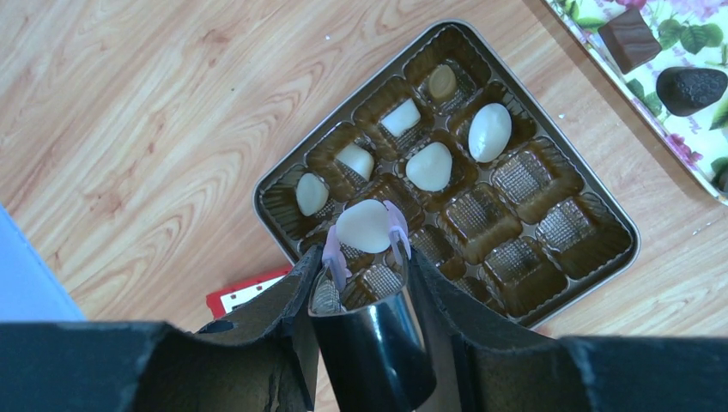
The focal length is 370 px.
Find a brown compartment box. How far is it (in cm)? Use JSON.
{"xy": [524, 232], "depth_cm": 26.1}
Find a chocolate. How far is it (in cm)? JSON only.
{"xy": [633, 45], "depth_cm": 23.0}
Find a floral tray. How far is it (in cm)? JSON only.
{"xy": [686, 21], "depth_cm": 23.5}
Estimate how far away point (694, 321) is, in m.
0.258
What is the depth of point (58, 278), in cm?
37.4
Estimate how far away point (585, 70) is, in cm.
25.4
